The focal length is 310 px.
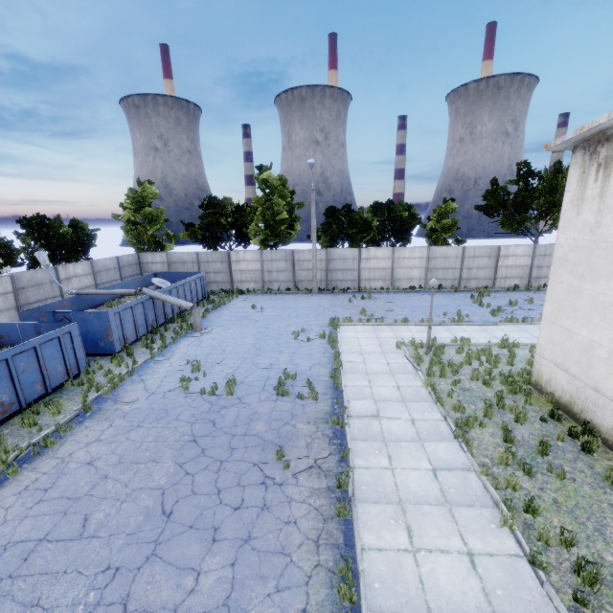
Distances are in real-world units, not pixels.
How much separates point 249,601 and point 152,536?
242 cm

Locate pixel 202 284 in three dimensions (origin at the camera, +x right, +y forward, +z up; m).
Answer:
(-8.47, 24.97, 1.76)

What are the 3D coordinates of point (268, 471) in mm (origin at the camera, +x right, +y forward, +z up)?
(-941, 7621, -4108)

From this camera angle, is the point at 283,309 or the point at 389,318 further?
the point at 283,309

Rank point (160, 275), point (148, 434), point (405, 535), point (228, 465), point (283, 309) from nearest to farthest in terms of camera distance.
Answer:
1. point (405, 535)
2. point (228, 465)
3. point (148, 434)
4. point (283, 309)
5. point (160, 275)

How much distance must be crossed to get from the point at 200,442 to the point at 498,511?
24.5ft

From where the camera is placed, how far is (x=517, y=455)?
7.79m

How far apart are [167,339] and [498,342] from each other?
17045 millimetres

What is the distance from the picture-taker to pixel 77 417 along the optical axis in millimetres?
10117

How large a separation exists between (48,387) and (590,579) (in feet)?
50.9

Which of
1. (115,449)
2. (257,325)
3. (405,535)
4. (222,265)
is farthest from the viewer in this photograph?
(222,265)

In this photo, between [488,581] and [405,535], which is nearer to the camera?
[488,581]

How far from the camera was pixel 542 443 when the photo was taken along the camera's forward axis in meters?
8.09

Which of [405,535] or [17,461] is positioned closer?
[405,535]

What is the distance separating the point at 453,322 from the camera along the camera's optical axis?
1798 cm

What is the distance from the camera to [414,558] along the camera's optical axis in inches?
221

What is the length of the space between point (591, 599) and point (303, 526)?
4864 millimetres

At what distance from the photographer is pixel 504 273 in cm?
2642

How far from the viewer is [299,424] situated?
9430 millimetres

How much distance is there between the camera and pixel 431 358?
13.0 meters

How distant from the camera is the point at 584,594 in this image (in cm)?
502

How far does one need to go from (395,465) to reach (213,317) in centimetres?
1578

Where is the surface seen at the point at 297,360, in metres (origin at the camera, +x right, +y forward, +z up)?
(-0.41, 13.83, -2.44)
